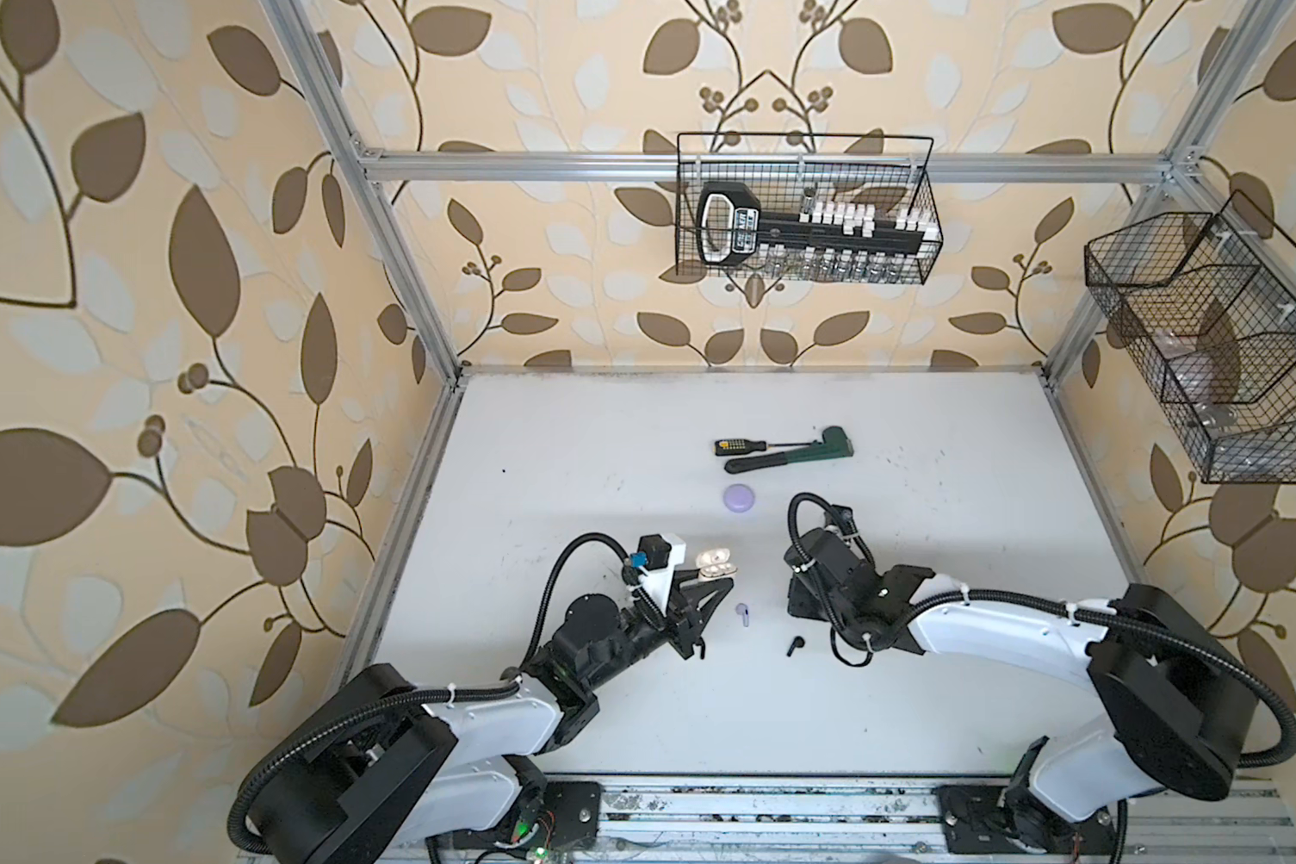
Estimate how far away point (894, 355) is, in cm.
123.4
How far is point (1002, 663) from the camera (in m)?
0.549
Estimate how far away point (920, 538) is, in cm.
99.7
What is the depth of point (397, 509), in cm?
109.2
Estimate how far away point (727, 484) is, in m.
1.059
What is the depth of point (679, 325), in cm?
118.4
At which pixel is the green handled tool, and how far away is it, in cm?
(750, 455), 109.1 cm
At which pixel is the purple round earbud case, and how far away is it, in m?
(739, 497), 1.040 m
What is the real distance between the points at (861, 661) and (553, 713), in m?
0.343
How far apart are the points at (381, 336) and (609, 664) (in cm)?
70.4
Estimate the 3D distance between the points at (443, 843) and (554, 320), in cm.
82.2
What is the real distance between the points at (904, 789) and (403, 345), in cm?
104.1
